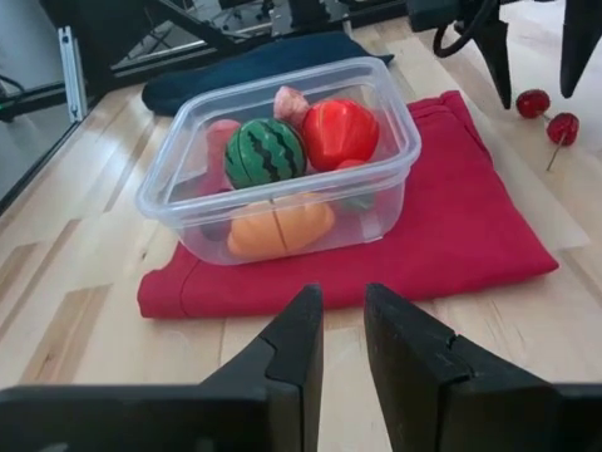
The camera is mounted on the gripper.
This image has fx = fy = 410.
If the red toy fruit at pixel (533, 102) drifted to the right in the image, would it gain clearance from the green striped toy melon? yes
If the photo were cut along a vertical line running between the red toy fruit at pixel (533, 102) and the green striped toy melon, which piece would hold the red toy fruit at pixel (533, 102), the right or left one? right
